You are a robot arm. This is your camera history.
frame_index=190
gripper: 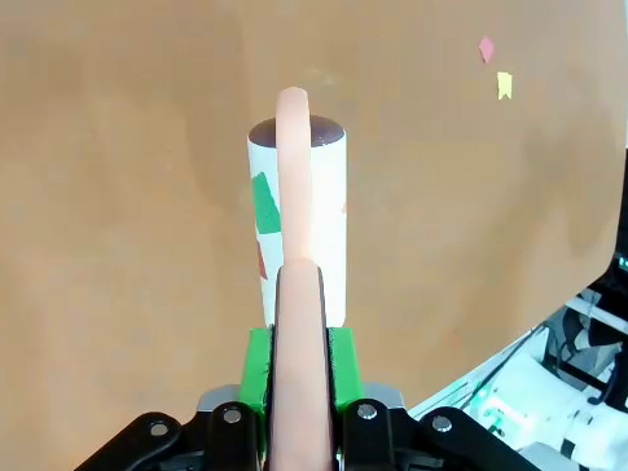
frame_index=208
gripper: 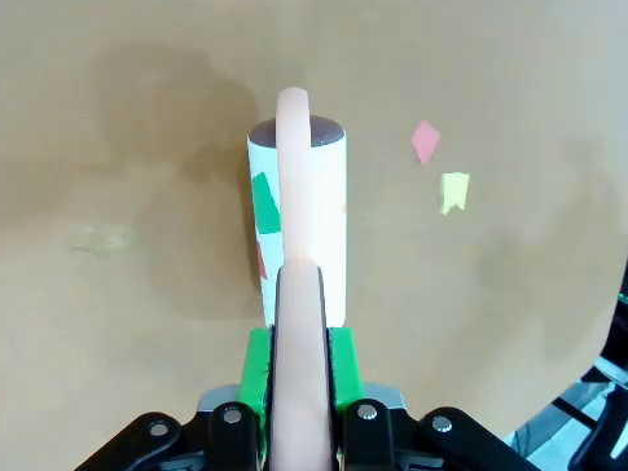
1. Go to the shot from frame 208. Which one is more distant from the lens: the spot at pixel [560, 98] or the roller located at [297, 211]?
The spot at pixel [560, 98].
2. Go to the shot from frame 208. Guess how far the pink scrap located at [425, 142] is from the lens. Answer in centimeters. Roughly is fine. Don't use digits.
Twenty-eight centimetres.
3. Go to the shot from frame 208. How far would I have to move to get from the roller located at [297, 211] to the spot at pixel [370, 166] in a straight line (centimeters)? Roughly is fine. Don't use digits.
Twelve centimetres.
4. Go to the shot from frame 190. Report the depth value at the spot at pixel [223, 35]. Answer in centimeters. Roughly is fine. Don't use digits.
Twenty-nine centimetres.
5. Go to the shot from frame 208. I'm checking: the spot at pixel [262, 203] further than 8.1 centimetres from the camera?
Yep.
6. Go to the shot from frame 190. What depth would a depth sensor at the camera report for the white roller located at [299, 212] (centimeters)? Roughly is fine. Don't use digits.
Sixteen centimetres.
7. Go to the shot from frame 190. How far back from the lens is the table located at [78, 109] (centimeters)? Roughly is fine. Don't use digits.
Twenty-five centimetres.
